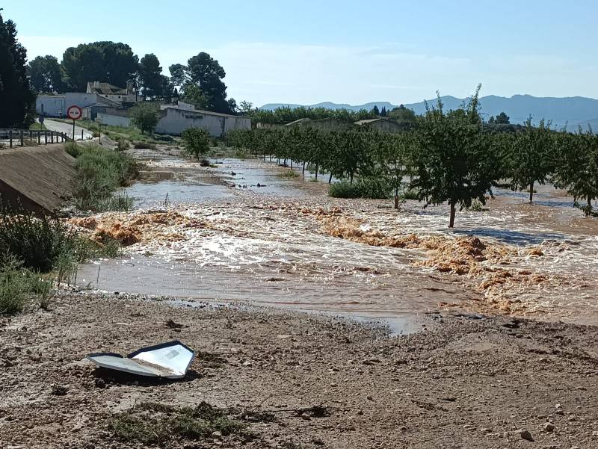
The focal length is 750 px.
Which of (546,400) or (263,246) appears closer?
(546,400)

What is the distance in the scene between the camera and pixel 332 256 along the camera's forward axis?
18.6 metres

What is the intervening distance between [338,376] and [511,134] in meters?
47.9

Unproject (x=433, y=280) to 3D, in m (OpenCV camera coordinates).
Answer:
(2.88, 1.20, 16.14)

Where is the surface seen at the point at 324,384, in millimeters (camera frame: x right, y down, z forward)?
(265, 1693, 7973)

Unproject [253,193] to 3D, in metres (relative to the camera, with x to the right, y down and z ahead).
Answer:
(-2.34, -1.59, 39.00)

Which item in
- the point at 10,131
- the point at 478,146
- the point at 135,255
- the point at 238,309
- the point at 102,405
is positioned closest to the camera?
the point at 102,405

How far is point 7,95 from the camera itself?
56.1m

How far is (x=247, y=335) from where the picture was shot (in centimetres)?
1008

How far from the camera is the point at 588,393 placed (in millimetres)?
7980

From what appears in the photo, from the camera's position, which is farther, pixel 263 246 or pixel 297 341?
pixel 263 246

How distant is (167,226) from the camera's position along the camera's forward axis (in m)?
22.7

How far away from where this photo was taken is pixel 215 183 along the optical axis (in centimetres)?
4603

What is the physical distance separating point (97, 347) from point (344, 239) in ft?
46.4

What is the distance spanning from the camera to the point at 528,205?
37156 mm

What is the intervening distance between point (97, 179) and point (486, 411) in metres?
30.3

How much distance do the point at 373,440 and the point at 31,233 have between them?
32.4 feet

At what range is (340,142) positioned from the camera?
46.7 metres

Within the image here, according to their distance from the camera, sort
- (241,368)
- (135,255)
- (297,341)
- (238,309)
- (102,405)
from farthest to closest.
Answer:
(135,255) → (238,309) → (297,341) → (241,368) → (102,405)

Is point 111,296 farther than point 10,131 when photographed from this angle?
No

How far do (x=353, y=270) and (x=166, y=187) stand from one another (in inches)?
1022

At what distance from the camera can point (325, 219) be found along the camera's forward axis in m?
27.5

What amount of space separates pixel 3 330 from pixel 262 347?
3219 millimetres
